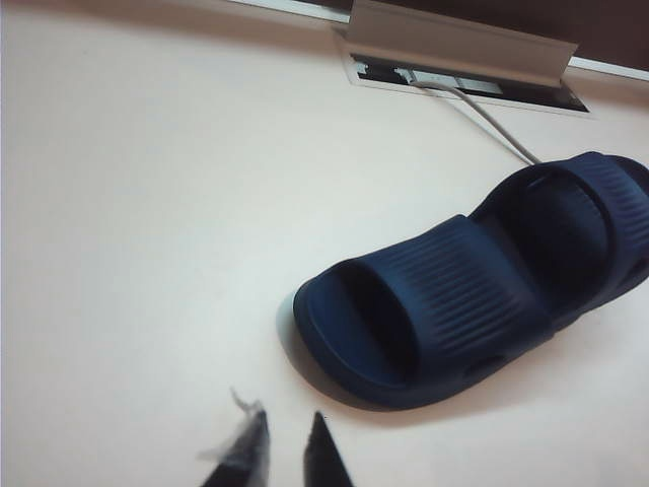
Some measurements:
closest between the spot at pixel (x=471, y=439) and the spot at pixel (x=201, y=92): the spot at pixel (x=471, y=439)
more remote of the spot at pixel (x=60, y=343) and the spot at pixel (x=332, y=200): the spot at pixel (x=332, y=200)
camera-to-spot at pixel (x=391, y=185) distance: 45.5 centimeters
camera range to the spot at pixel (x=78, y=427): 24.6 centimeters
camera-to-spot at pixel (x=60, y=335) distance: 27.4 centimeters
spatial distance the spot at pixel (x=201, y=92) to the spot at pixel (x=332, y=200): 18.0 centimeters
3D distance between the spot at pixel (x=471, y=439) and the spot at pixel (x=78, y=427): 23.5 centimeters
